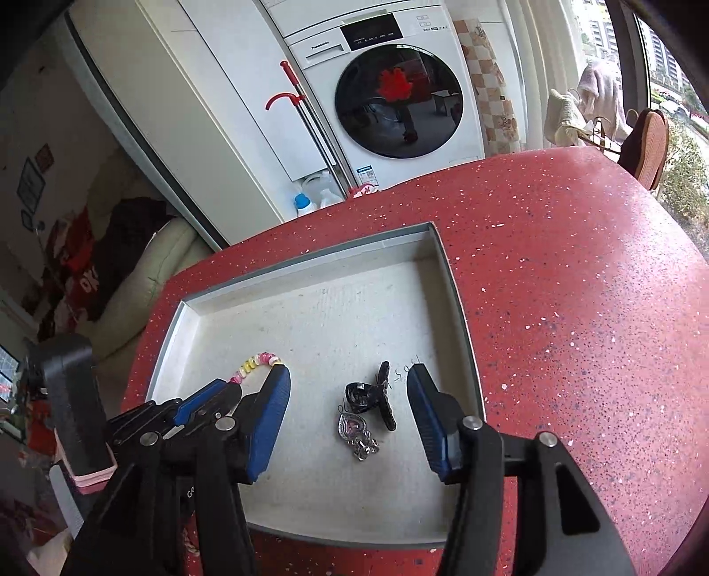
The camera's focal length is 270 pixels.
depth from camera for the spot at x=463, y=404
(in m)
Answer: 0.142m, roughly.
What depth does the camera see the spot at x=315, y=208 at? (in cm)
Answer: The camera is 108.1cm from the spot at x=315, y=208.
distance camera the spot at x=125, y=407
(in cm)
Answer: Estimated at 28.3cm.
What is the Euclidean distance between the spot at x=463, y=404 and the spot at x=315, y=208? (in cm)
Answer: My estimate is 106.2cm.
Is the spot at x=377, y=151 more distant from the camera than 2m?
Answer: No.
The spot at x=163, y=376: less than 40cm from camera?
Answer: Yes.
